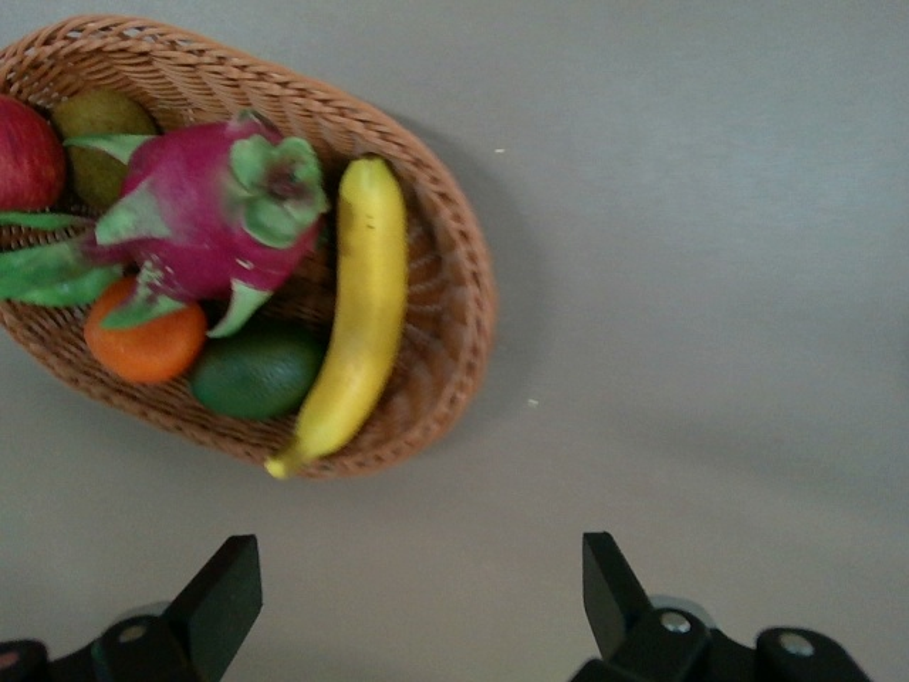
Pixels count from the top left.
**Question:** how much do we shift the wrist sideways to center the fingers on the basket at (191, 78)
Round it.
**Answer:** left: 14 cm

**Question:** how much do we shift the wrist sideways to center the fingers on the banana at (371, 304)
Round it.
**Answer:** left: 4 cm

**Question:** how much do we shift the wrist sideways to center the fingers on the apple at (33, 159)
Round it.
**Answer:** left: 22 cm

**Question:** For pointing straight at the apple at (33, 159), is the needed shift up or down in the camera frame?
**Answer:** up

**Question:** How far ahead, along the approach direction, is the apple at (33, 159) from the gripper fingers? Round it.
**Answer:** 15 cm

**Question:** What distance along the pointing axis separates the jaws from the basket at (191, 78)? Round it.
**Answer:** 17 cm

**Question:** Up or down, going by the wrist camera, to point the end effector at the banana at (371, 304)?
**Answer:** up

